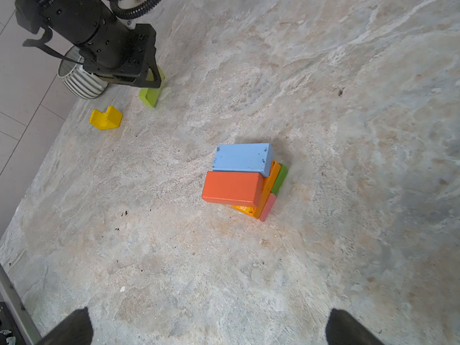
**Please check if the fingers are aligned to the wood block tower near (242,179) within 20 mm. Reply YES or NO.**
NO.

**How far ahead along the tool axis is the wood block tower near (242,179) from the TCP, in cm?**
15.7 cm.

